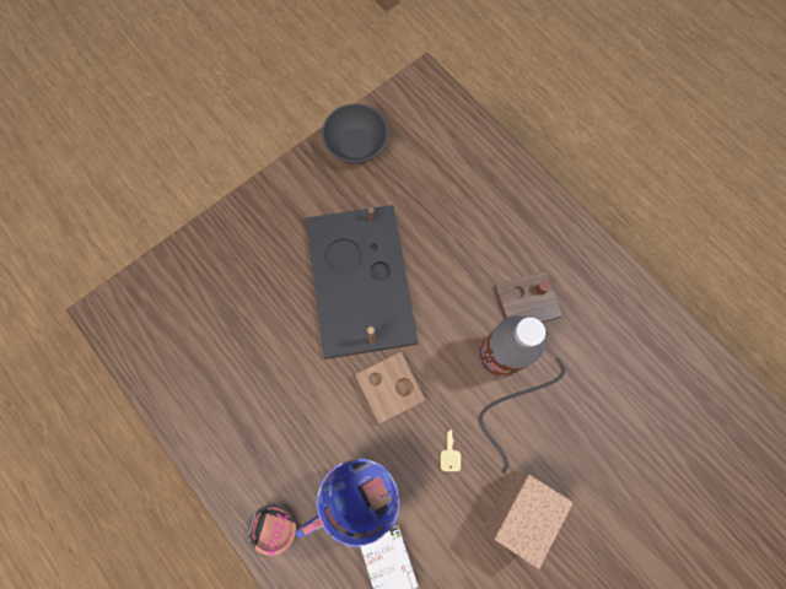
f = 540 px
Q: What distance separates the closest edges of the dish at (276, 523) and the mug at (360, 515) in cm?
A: 2.6 cm
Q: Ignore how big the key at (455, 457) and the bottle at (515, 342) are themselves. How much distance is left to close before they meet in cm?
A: 9.0 cm
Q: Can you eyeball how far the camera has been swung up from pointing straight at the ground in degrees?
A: 15 deg
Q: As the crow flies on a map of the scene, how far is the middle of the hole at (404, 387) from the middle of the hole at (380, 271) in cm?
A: 16.6 cm
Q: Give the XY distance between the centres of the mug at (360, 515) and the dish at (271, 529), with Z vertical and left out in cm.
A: 11.9 cm
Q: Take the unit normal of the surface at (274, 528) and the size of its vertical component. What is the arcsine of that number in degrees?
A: 90 deg
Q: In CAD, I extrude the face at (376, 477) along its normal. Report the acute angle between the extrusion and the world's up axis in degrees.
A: 1 deg
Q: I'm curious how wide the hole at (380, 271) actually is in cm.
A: 2.9 cm
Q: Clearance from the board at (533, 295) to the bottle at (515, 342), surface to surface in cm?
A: 0.8 cm
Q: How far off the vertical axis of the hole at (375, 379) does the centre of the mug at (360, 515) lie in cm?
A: 14.4 cm
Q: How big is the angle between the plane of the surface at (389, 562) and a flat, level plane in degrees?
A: 0 deg
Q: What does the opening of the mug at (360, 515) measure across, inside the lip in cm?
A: 8.6 cm
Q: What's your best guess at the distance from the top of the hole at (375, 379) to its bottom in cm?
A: 1.2 cm
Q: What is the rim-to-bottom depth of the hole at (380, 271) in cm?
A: 1.0 cm
